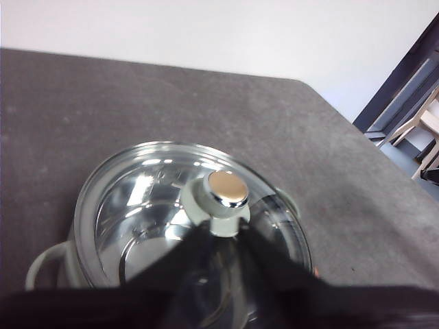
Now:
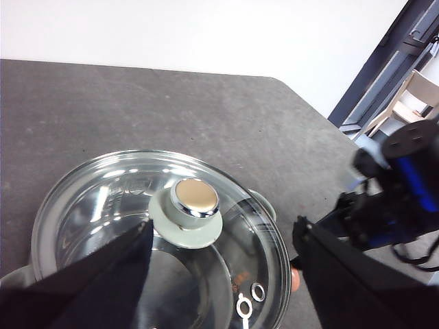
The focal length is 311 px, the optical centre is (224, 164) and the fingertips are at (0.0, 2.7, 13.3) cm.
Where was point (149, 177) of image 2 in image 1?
[179, 170]
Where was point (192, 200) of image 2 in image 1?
[224, 191]
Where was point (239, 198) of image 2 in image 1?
[263, 194]
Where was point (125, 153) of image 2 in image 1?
[160, 144]
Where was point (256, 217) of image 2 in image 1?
[280, 214]
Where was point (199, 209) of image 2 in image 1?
[230, 199]
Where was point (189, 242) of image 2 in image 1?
[218, 230]
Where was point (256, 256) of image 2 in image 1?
[278, 252]
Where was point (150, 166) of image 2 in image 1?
[183, 159]
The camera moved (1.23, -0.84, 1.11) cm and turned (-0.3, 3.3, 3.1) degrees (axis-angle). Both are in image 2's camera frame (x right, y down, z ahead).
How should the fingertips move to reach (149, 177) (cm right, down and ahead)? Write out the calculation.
In image 1: (179, 170)
Lens distortion: small
With the camera's turn undone = (179, 170) rotated by (0.3, -3.3, -3.1) degrees = (161, 171)
Shift in x = 161 - 149 = 12 px
Pixels from centre = 161 - 224 = -63 px
Depth = (focal length * move right - pixels from centre * move ahead) / shift = (311 * 1.23 - (-63) * 1.11) / 12 = (382.53 - (-69.93)) / 12 = 452.46 / 12 = 37.7 cm
Right of the camera = (x - centre x) * depth / focal length = (149 - 224) * 37.7 / 311 = -9.1 cm
Down from the camera = (y - centre y) * depth / focal length = (177 - 164) * 37.7 / 311 = 1.6 cm
From the fingertips = (right, down, depth) - fingertips = (-9.1, 1.6, 37.7) - (0.0, 2.7, 13.3) = (-9.1, -1.1, 24.4) cm
Between the fingers? no
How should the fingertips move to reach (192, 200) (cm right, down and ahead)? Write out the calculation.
In image 1: (224, 191)
Lens distortion: small
With the camera's turn undone = (224, 191) rotated by (0.3, -3.3, -3.1) degrees = (207, 190)
Shift in x = 207 - 192 = 15 px
Pixels from centre = 207 - 224 = -17 px
Depth = (focal length * move right - pixels from centre * move ahead) / shift = (311 * 1.23 - (-17) * 1.11) / 15 = (382.53 - (-18.87)) / 15 = 401.4 / 15 = 26.8 cm
Right of the camera = (x - centre x) * depth / focal length = (192 - 224) * 26.8 / 311 = -2.8 cm
Down from the camera = (y - centre y) * depth / focal length = (200 - 164) * 26.8 / 311 = 3.1 cm
From the fingertips = (right, down, depth) - fingertips = (-2.8, 3.1, 26.8) - (0.0, 2.7, 13.3) = (-2.8, 0.4, 13.5) cm
Between the fingers? no
